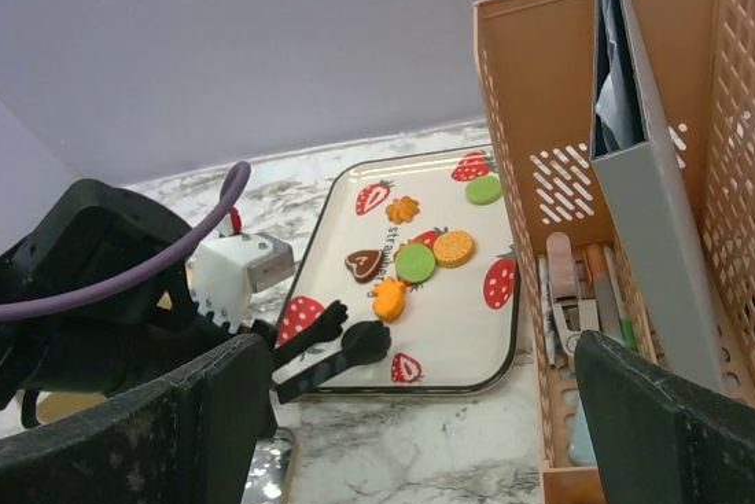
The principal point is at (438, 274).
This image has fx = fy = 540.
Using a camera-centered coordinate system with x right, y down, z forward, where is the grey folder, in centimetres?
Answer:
(6.5, -4.0, 17.7)
